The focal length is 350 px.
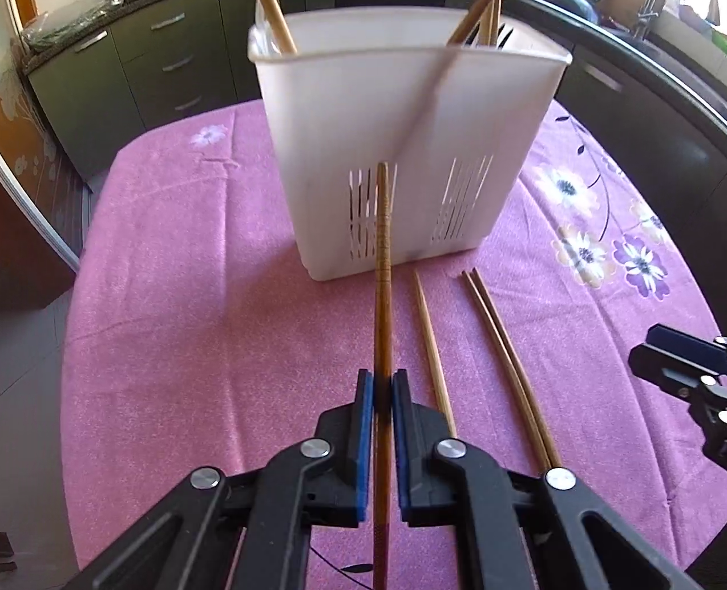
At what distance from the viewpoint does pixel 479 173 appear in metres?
0.177

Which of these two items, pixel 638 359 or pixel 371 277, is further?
pixel 371 277

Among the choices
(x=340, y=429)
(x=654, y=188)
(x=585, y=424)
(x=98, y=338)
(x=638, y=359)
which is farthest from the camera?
(x=654, y=188)

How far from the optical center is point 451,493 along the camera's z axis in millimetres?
70

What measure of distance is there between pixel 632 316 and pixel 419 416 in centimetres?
24.2

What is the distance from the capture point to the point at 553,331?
0.725 feet

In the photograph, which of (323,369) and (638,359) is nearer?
(638,359)

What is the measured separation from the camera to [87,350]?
207 millimetres

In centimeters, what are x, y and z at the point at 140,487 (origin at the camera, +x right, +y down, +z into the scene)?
(-14.3, 12.1, 16.5)

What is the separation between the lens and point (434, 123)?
139 millimetres

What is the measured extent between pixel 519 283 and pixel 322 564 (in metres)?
0.228

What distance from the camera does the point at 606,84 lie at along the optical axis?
0.479m

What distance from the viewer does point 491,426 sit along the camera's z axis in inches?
7.50

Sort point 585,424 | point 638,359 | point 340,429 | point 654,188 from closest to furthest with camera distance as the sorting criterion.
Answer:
point 340,429
point 638,359
point 585,424
point 654,188

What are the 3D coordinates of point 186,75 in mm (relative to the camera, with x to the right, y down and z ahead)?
(-807, -979, 1201)

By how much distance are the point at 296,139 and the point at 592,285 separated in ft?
0.800

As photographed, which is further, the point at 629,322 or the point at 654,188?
the point at 654,188

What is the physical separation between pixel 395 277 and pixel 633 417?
0.206 meters

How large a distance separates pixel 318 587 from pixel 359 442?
0.143 meters

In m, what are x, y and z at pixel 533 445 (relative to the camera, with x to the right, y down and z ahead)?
(0.102, 0.092, 0.182)

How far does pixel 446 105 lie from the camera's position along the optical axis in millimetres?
131

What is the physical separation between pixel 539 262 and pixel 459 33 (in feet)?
0.634

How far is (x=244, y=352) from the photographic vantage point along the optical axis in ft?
0.699
